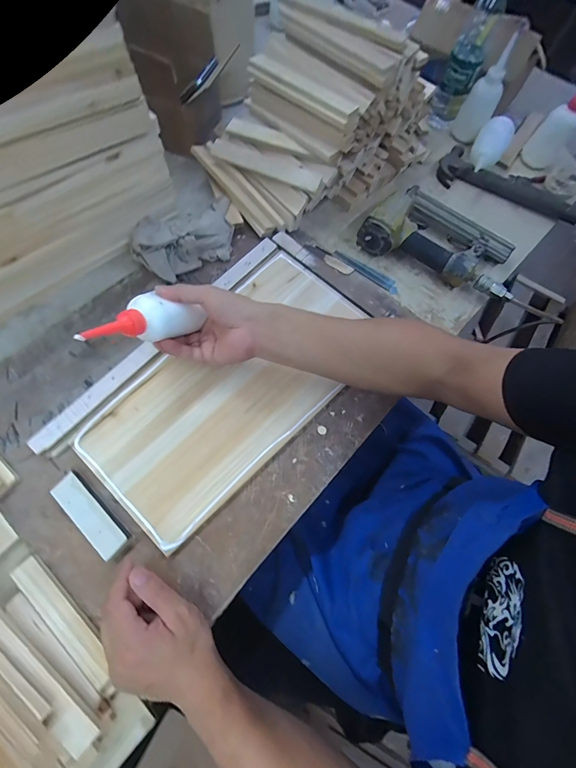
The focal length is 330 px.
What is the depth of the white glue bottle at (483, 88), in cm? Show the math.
Edge pixels: (519, 30), (454, 139)
True size ≈ 23.6 cm
Size in the image = √((519 − 454)² + (139 − 30)²) = 127 px
Depth = focal length × true size / size in the image = 330 × 23.6 / 127 = 61.3 cm
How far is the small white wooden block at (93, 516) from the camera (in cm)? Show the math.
Edge pixels: (60, 480), (119, 553)
True size ≈ 11.1 cm
Size in the image = √((119 − 60)² + (553 − 480)²) = 94 px
Depth = focal length × true size / size in the image = 330 × 11.1 / 94 = 39.0 cm
